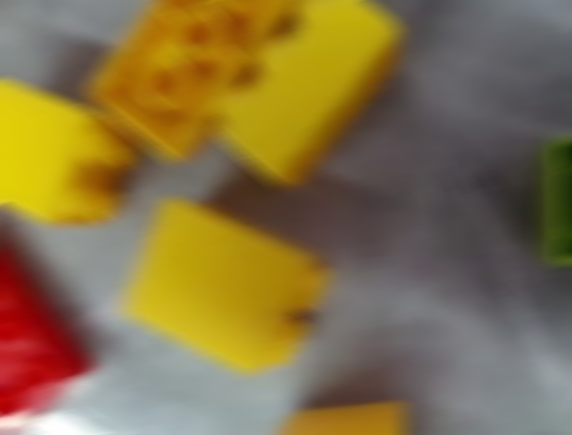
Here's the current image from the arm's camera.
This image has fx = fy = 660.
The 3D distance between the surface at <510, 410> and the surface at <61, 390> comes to 13 cm.
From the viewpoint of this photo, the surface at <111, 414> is 19 cm away.
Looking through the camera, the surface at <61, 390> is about 19 cm away.
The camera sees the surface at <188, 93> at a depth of 17 cm.
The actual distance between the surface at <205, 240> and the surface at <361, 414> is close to 6 cm.
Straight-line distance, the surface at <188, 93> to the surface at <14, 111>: 5 cm.
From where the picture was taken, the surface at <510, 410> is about 18 cm away.
